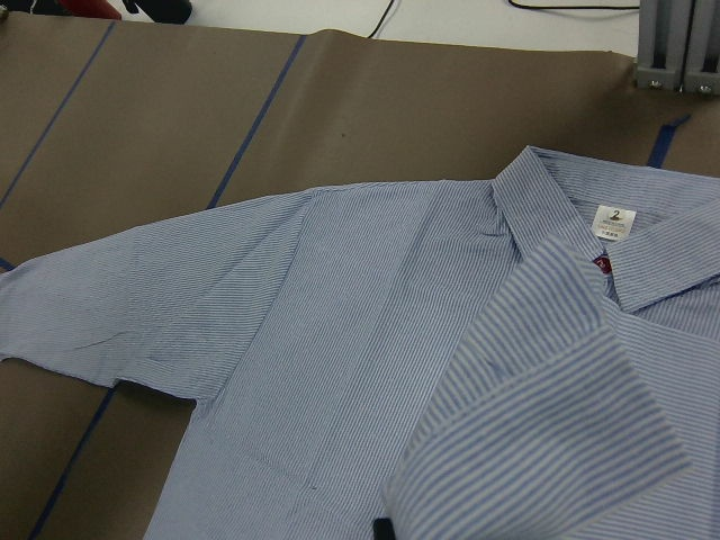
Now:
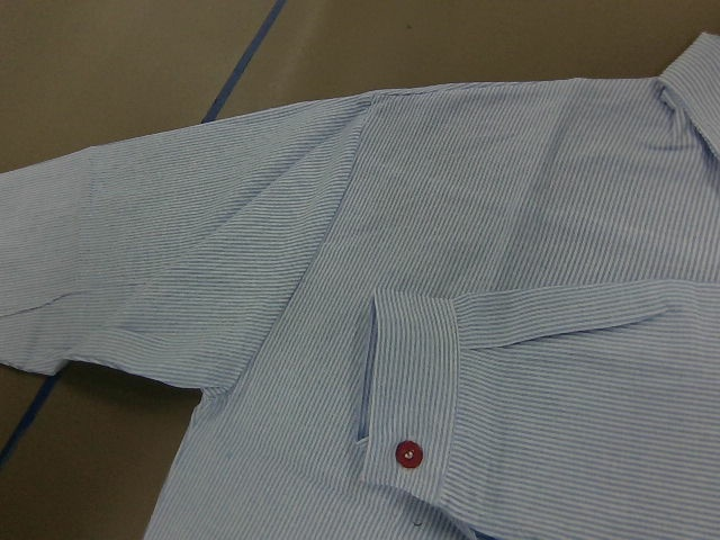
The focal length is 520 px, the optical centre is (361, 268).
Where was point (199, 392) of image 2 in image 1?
[194, 401]
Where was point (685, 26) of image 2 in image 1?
[521, 138]
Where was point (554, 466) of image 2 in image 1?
[393, 452]
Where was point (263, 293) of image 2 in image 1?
[237, 334]
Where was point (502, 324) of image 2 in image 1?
[375, 359]
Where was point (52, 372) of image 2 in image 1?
[111, 386]
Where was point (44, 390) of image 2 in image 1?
[107, 398]
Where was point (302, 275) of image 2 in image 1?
[260, 322]
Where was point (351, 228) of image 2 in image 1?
[292, 290]
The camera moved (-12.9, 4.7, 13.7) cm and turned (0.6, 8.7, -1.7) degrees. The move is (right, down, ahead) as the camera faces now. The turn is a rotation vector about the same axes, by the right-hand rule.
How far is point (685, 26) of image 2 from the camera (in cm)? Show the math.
In image 1: (521, 138)
Lens distortion: small
With the camera's turn undone = (521, 138) rotated by (-0.6, -8.7, 1.7) degrees = (441, 152)
Disparity in x = 441 - 685 = -244 px
Pixels from centre = 441 - 361 = 80 px
Depth = (focal length × move right - pixels from centre × move ahead) / disparity = (520 × (-12.9) - 80 × 13.7) / (-244) = (-6708 - 1096) / (-244) = -7804 / (-244) = 32.0 cm
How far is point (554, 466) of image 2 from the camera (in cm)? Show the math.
In image 1: (393, 452)
Lens distortion: small
With the camera's turn undone = (393, 452) rotated by (-0.6, -8.7, 1.7) degrees = (308, 458)
Disparity in x = 308 - 554 = -246 px
Pixels from centre = 308 - 361 = -53 px
Depth = (focal length × move right - pixels from centre × move ahead) / disparity = (520 × (-12.9) - (-53) × 13.7) / (-246) = (-6708 - (-726.1)) / (-246) = -5981.9 / (-246) = 24.3 cm
